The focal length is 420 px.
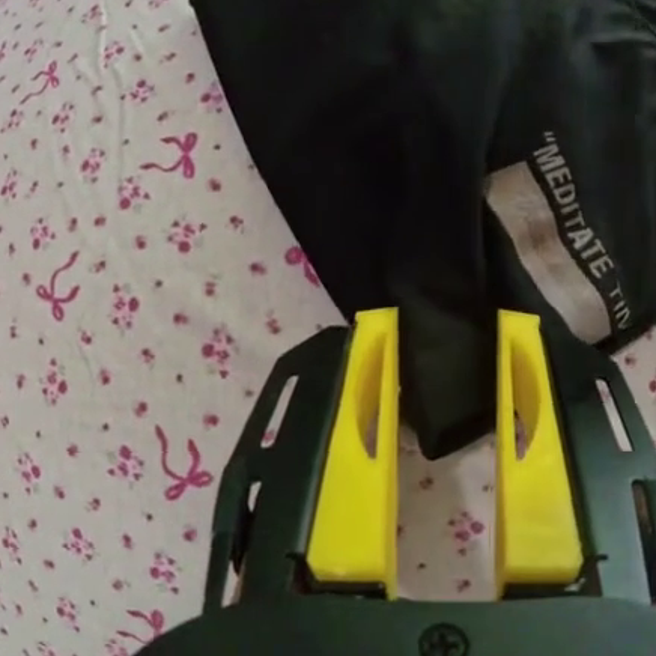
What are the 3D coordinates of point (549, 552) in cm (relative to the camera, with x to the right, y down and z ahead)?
(3.4, 3.7, 5.6)

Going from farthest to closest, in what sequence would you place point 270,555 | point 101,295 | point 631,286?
point 101,295 > point 631,286 > point 270,555

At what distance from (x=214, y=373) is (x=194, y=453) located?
0.120ft

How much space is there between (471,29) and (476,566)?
0.817 feet

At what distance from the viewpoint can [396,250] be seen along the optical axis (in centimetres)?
17.2

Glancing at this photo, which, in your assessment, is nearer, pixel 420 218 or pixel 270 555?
pixel 270 555

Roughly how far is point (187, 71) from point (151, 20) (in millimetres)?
58

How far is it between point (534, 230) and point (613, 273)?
4.4 cm

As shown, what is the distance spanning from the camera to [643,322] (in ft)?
0.534

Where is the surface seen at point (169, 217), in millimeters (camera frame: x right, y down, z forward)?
(-78, -51, 199)

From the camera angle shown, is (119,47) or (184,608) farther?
(119,47)

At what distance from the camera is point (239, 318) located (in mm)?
190

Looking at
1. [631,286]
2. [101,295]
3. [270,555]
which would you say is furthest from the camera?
[101,295]

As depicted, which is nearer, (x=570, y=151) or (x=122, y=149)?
(x=570, y=151)

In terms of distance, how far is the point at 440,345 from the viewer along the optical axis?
166 millimetres

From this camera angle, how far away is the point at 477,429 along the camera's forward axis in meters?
0.163

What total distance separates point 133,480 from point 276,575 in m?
0.152

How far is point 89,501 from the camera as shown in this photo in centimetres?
18.8

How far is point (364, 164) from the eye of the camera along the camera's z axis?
176 mm

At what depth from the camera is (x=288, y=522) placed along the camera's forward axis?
72 millimetres

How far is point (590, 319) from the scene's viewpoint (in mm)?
162

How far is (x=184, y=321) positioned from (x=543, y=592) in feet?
0.575

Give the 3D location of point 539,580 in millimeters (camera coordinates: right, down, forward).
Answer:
(31, 41, 55)
